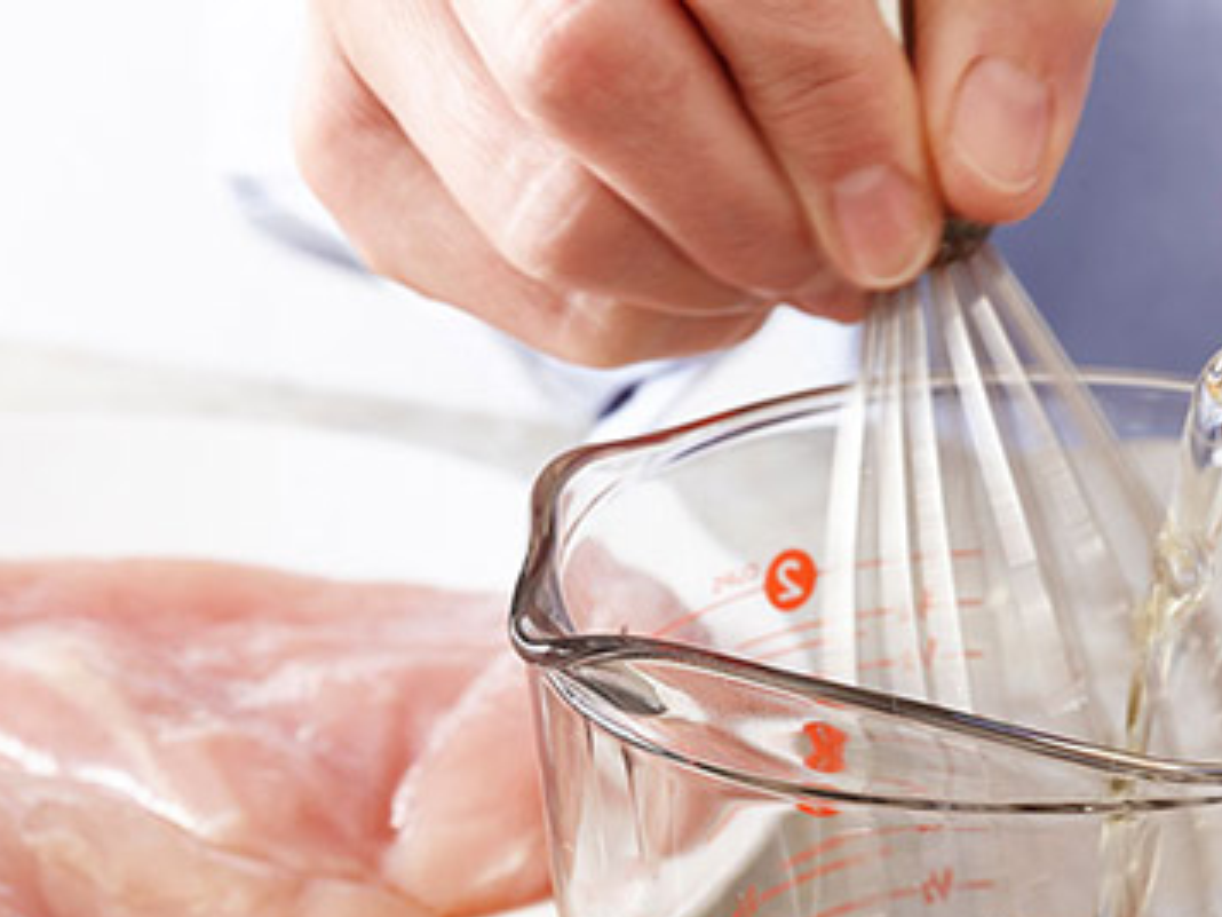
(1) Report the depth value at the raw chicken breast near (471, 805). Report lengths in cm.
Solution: around 62 centimeters
